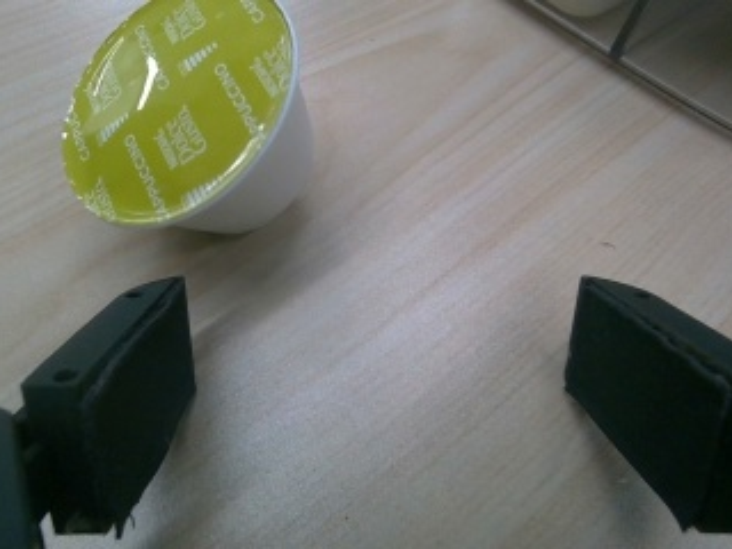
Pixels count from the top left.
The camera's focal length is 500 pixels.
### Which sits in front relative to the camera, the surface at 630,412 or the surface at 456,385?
The surface at 630,412

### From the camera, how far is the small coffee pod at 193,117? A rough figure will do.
92 mm

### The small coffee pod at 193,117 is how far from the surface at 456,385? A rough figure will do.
76 mm

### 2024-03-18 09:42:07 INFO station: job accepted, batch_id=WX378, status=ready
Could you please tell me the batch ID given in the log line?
WX378

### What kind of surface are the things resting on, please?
A light wood-grain surface

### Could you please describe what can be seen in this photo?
A cappuccino pod with a shiny printed foil top lies tilted on its side towards the upper left. Two gripper fingers reach in from the left and right edges with nothing held between them. Part of a metal rack, with a pale rounded object in it, shows in the top right corner.

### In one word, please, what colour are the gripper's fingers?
Black

